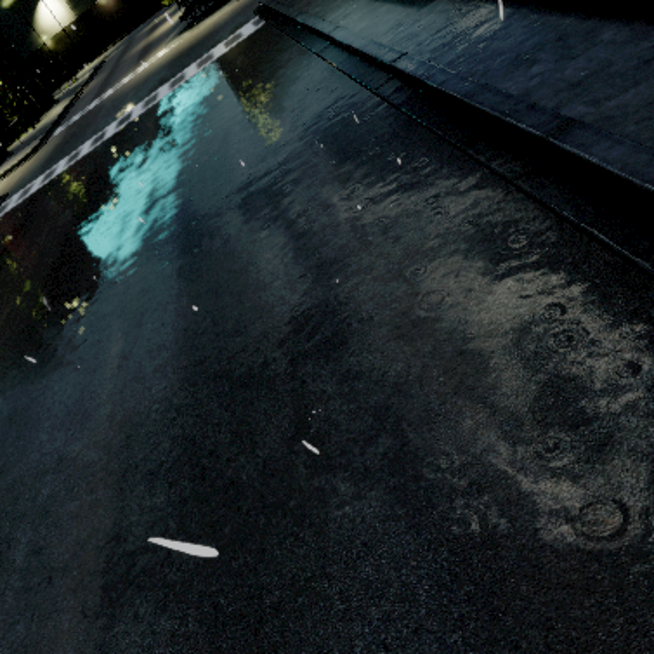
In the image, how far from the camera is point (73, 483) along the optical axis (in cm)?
589

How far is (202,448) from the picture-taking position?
5.26 meters

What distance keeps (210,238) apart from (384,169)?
121 inches

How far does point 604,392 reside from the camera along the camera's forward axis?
3.72 m

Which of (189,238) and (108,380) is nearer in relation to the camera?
(108,380)

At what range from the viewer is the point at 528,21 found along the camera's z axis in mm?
8344

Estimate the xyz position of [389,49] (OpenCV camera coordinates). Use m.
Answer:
(1.05, -4.81, 10.66)

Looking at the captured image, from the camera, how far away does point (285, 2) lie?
71.3ft

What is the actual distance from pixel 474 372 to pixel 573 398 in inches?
30.4

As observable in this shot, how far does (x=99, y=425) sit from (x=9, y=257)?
12618 millimetres

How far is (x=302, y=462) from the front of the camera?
449 centimetres

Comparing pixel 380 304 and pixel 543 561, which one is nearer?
pixel 543 561

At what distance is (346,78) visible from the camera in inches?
466

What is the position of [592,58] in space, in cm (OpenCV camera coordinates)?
(281, -282, 663)

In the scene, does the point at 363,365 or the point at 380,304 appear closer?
the point at 363,365

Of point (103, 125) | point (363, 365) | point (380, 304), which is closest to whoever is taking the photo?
point (363, 365)

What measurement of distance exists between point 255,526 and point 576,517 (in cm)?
228

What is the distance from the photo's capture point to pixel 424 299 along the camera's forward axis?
5.35 m

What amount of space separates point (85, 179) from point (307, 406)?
682 inches

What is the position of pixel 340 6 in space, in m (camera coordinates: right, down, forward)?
(0.27, -8.29, 15.88)

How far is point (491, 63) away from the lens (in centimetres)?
793

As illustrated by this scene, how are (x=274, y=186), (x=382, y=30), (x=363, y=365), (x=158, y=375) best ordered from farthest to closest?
(x=382, y=30) → (x=274, y=186) → (x=158, y=375) → (x=363, y=365)

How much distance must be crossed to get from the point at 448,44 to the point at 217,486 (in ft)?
25.7
